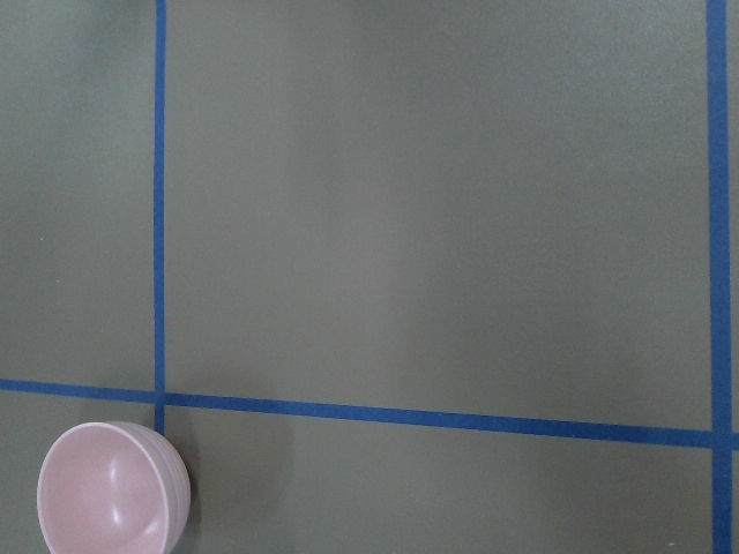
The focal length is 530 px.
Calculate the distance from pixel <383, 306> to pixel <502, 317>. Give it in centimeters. Looks like 8.1 cm.
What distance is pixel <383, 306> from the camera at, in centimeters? I'd estimate 37.3 cm.
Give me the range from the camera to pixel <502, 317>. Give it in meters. 0.346 m or so.
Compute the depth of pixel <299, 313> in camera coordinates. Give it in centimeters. About 39.4 cm.
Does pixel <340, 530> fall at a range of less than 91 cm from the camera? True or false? True
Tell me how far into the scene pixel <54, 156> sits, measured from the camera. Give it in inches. 18.7 in from the camera.
